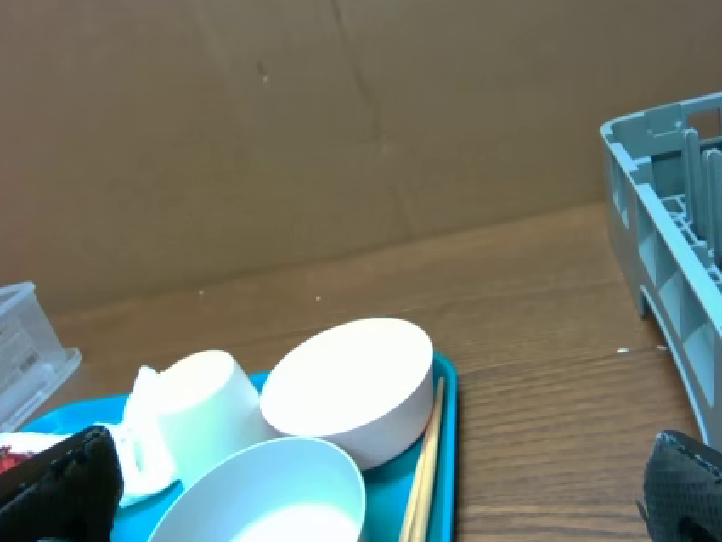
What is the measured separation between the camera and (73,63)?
63.5cm

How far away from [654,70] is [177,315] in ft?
1.931

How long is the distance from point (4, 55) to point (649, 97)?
717mm

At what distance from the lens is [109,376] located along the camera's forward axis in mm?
600

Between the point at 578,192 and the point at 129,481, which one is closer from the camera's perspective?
the point at 129,481

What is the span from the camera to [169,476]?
39.3cm

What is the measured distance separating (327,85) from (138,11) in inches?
8.53

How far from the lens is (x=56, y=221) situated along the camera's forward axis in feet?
2.505

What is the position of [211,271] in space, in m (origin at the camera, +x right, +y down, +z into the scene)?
(-0.198, 0.000, 0.741)

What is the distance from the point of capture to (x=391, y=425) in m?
0.324

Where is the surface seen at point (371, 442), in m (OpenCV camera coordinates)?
(0.006, 0.100, 0.324)

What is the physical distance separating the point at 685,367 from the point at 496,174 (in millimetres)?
343

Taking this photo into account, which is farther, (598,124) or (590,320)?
(598,124)

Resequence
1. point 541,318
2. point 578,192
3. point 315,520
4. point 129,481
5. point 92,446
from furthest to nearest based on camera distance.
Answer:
1. point 578,192
2. point 541,318
3. point 129,481
4. point 315,520
5. point 92,446

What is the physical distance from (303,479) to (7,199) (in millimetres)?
668

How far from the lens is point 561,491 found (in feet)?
0.957

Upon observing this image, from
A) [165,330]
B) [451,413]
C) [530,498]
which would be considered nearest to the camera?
[530,498]

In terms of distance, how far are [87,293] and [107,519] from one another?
80.6 centimetres

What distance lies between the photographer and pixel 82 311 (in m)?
0.823

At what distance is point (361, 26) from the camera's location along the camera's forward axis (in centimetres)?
54.4

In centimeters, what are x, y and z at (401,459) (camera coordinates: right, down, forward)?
(2.6, 11.8, 34.9)

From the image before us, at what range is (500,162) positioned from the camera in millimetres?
579

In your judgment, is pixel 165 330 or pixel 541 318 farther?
pixel 165 330
